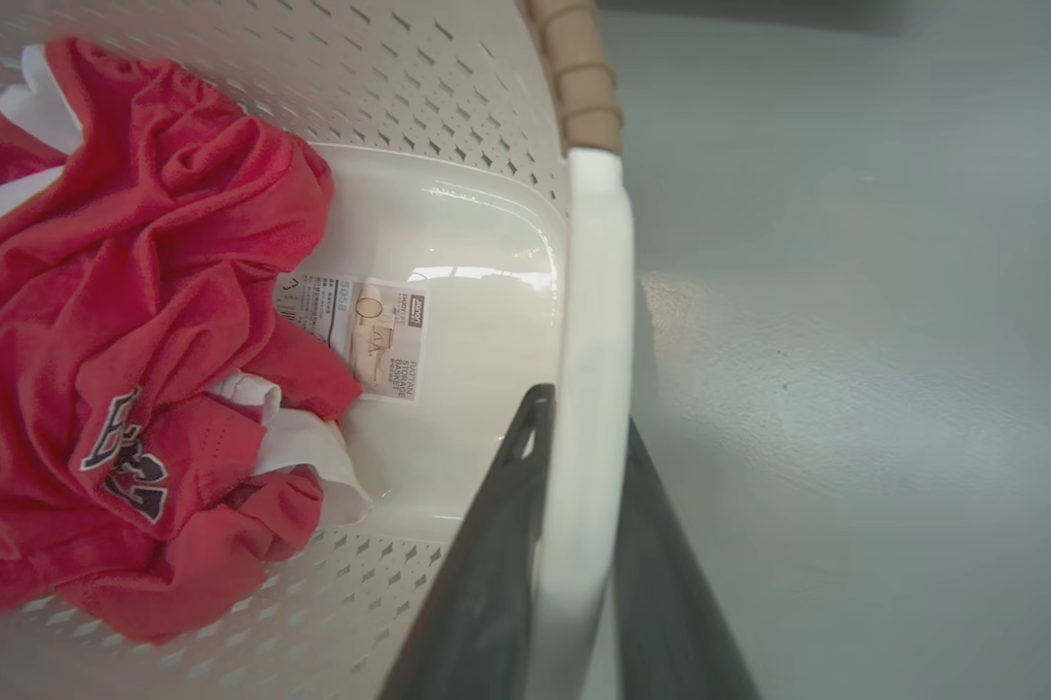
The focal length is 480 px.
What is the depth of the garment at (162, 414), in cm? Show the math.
True size ≈ 21.0 cm
Edges: (162, 60), (162, 639)
Apparent size = 639 - 60 = 579 px
Depth = focal length × true size / apparent size = 480 × 21.0 / 579 = 17.4 cm
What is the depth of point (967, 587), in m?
0.200
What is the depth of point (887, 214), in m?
0.194
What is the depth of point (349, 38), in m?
0.145
